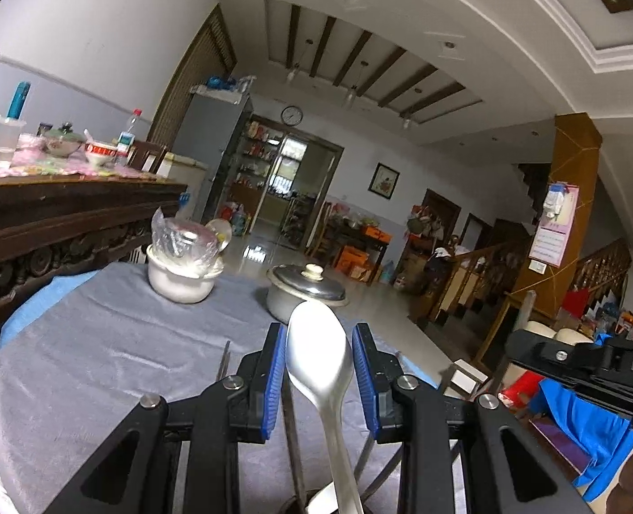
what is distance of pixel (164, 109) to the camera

Looks like 212.4 cm.

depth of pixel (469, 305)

That's 324.1 cm.

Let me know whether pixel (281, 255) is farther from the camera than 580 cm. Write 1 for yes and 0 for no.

0

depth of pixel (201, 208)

Depth: 277.2 cm.

